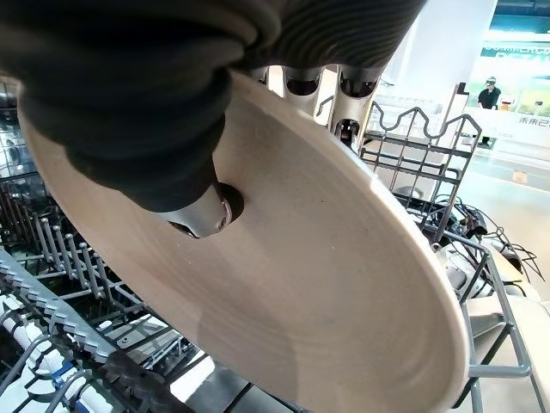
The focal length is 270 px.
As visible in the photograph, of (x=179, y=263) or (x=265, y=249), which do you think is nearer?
(x=265, y=249)

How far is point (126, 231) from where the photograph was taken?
18.9 centimetres

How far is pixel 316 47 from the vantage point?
0.07 m

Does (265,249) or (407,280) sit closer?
(407,280)

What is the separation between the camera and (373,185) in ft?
0.22

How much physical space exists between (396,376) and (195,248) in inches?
4.72

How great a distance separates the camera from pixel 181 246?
17.7 centimetres

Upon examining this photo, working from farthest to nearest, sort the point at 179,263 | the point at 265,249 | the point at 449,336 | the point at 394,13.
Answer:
the point at 179,263
the point at 265,249
the point at 449,336
the point at 394,13

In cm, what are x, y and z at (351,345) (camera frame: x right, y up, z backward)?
(4.1, -5.8, -12.5)

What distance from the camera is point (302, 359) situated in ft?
0.49

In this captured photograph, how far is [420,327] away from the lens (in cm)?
9.4

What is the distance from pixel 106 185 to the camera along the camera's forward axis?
0.204ft

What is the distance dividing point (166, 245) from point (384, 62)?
0.16 meters

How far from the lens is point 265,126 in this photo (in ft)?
0.27

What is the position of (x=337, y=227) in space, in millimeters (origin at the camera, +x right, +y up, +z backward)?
(26, -3, -94)

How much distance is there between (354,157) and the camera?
6.8 centimetres

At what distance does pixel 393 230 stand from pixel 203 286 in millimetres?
149

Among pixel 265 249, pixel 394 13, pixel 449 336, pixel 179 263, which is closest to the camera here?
pixel 394 13

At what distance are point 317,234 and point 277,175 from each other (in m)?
0.03

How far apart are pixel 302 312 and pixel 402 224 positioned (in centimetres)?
8.1

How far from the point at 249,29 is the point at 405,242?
0.06 meters

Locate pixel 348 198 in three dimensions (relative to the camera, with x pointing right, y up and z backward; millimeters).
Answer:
(25, 6, -80)

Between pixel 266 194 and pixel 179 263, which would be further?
pixel 179 263
